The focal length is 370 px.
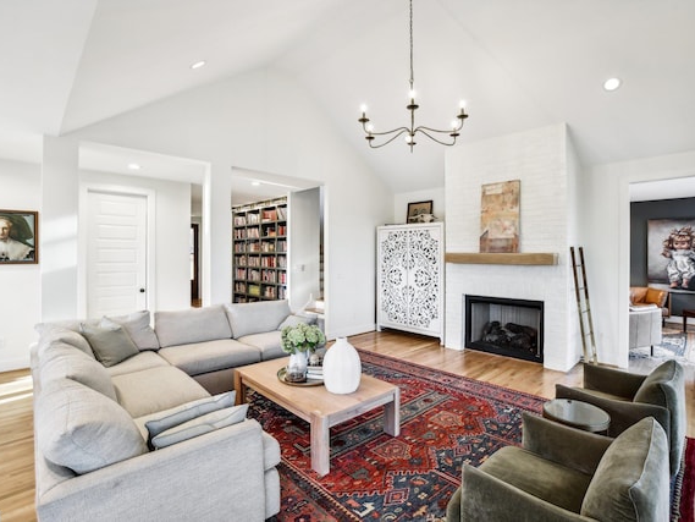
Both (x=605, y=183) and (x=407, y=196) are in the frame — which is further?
(x=407, y=196)

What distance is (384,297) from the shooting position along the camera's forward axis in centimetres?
632

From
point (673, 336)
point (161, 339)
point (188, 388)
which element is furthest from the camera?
point (673, 336)

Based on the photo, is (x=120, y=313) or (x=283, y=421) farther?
(x=120, y=313)

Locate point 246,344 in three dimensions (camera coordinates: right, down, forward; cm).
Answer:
(-105, 86, 384)

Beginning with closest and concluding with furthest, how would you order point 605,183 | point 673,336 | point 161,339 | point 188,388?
point 188,388 → point 161,339 → point 605,183 → point 673,336

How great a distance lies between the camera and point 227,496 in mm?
1628

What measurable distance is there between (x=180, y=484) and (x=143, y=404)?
1.05 metres

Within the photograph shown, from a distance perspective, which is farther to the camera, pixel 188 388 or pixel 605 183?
pixel 605 183

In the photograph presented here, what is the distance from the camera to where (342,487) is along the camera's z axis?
84.2 inches

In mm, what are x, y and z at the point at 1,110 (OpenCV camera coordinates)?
(-2509, -1092, 2729)

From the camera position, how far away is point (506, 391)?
3.56 m

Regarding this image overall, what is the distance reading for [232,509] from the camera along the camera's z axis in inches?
64.5

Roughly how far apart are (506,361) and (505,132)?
2.91m

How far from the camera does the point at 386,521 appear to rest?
1.86 metres

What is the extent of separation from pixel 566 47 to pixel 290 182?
371cm

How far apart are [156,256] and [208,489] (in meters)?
4.52

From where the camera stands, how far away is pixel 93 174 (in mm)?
4944

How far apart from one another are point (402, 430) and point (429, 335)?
3115 millimetres

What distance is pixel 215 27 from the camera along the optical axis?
2.60m

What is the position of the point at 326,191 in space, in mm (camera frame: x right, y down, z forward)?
(-315, -1077, 5692)

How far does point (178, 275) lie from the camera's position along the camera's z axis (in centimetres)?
560

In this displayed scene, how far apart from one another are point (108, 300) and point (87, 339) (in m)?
2.28
